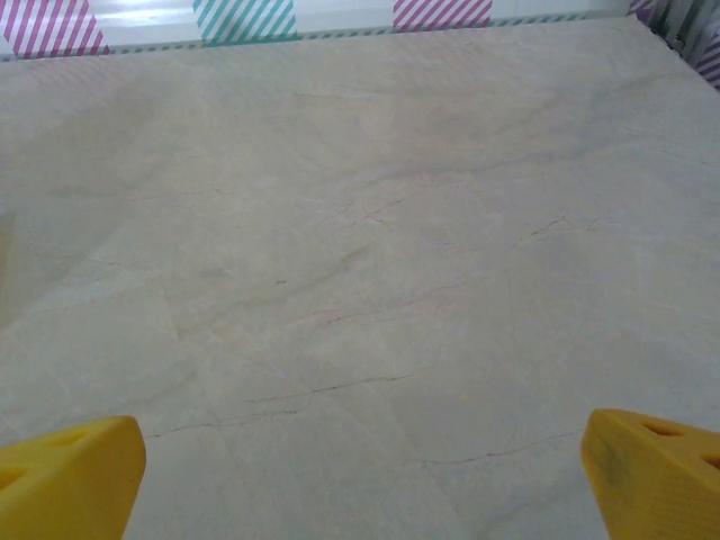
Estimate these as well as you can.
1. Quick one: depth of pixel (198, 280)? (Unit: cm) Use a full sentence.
The estimated depth of pixel (198, 280) from the camera is 21.0 centimeters.
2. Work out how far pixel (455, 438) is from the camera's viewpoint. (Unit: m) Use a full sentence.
The camera sees pixel (455, 438) at a depth of 0.159 meters.
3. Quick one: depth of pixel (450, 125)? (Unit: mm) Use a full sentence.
From the viewpoint of this photo, pixel (450, 125) is 284 millimeters away.
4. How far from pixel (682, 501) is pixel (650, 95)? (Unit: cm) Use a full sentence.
Going straight from pixel (650, 95) to pixel (682, 501) covers 31.8 centimeters.
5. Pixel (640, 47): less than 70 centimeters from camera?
yes
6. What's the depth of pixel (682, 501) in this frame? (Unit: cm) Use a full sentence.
From the lens, pixel (682, 501) is about 6.7 centimeters away.
